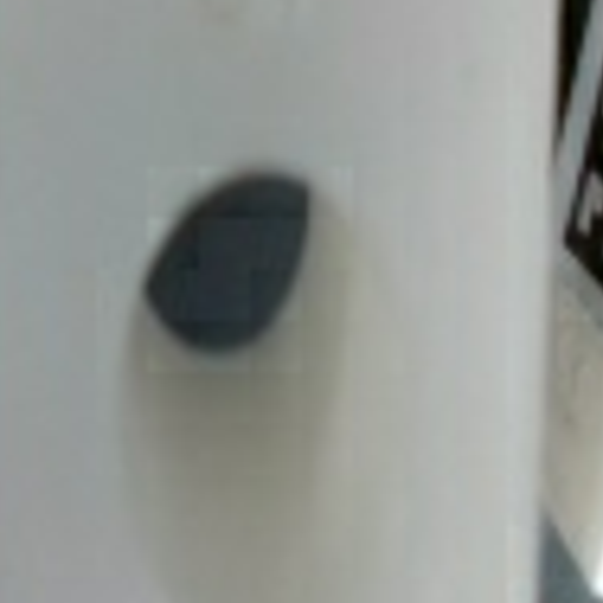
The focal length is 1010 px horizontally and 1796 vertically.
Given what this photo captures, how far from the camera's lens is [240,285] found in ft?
0.522

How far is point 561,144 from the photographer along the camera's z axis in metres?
0.167

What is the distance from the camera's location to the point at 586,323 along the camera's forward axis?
0.158 metres

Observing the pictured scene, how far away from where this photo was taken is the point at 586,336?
0.157m

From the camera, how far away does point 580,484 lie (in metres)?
0.157

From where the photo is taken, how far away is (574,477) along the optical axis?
0.518 ft

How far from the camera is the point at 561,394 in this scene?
6.38 inches

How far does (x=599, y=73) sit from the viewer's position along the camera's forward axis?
0.159 meters
